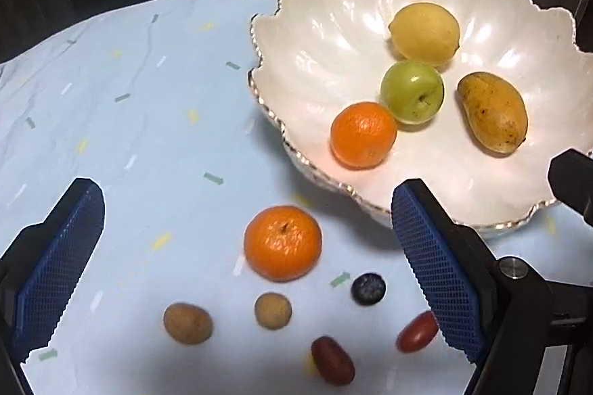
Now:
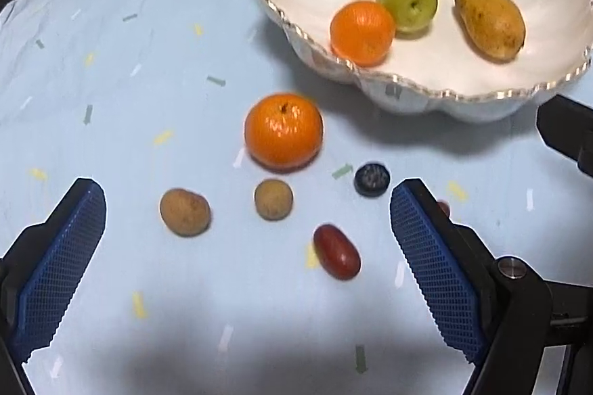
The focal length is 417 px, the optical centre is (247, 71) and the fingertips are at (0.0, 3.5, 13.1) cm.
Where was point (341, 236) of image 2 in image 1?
[337, 348]
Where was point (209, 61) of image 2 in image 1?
[205, 155]
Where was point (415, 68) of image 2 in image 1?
[416, 165]
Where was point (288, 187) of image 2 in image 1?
[287, 301]
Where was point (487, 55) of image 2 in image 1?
[489, 150]
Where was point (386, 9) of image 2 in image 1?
[391, 109]
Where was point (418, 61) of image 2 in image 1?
[420, 157]
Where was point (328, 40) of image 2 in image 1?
[328, 140]
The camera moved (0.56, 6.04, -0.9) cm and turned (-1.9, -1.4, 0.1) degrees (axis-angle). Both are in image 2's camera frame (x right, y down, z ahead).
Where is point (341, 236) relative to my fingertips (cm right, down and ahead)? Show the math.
In image 1: (337, 348)
Lens distortion: too large to triangulate
Depth ≈ 19.9 cm
Right of the camera ≈ 4.8 cm
Down from the camera ≈ 8.5 cm
Offset = (right, down, depth) - fingertips = (4.8, 8.5, 19.9) - (0.0, 3.5, 13.1) = (4.8, 5.0, 6.8) cm
Would the fingertips close on that exact spot? no
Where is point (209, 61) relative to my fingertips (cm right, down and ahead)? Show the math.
In image 1: (205, 155)
Lens distortion: small
Corrected for the turn = (205, 155) rotated by (1.9, 1.4, -0.1) degrees = (216, 141)
Parallax in y = 141 - 61 = 80 px
Pixels from centre = 141 - 71 = 70 px
Depth = (focal length * move down - pixels from centre * move ahead) / parallax = (417 * 6.04 - 70 * (-0.9)) / 80 = (2518.68 - (-63)) / 80 = 2581.68 / 80 = 32.3 cm
Right of the camera = (x - centre x) * depth / focal length = (209 - 247) * 32.3 / 417 = -2.9 cm
Down from the camera = (y - centre y) * depth / focal length = (61 - 71) * 32.3 / 417 = -0.8 cm
Offset = (right, down, depth) - fingertips = (-2.9, -0.8, 32.3) - (0.0, 3.5, 13.1) = (-2.9, -4.3, 19.2) cm
Would the fingertips close on that exact spot? no
